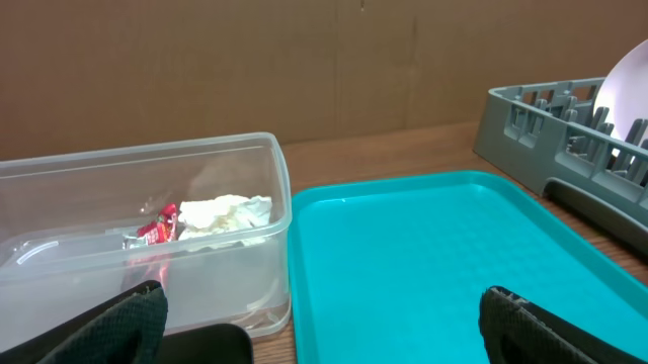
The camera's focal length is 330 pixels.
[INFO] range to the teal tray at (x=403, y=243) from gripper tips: 28.5 cm
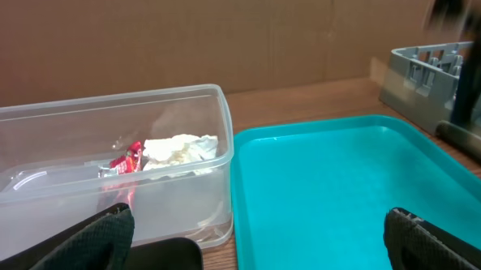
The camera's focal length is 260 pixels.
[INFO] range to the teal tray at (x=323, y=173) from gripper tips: 28.5 cm
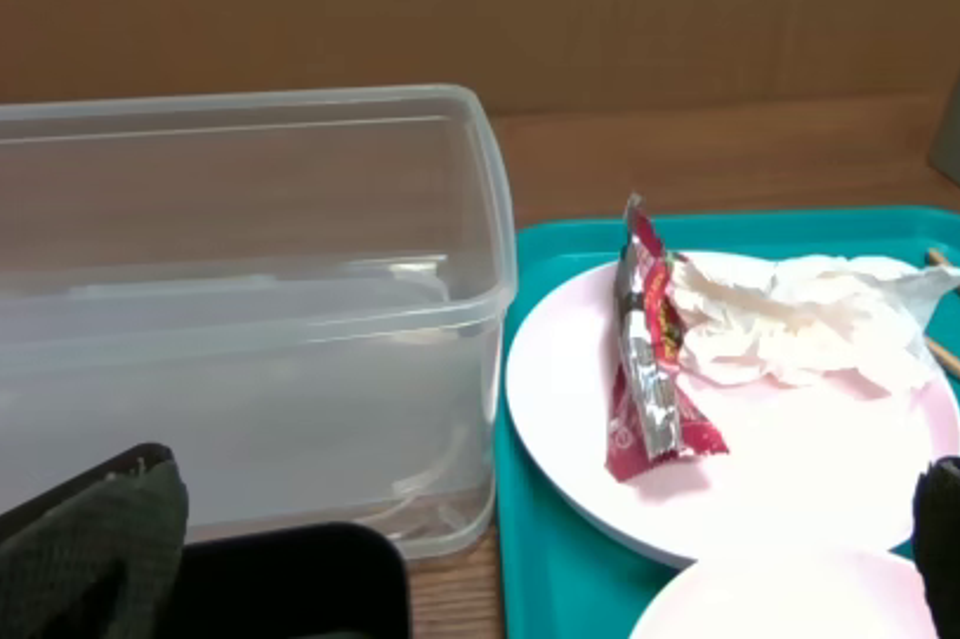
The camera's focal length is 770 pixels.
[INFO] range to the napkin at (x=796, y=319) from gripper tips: 27.5 cm
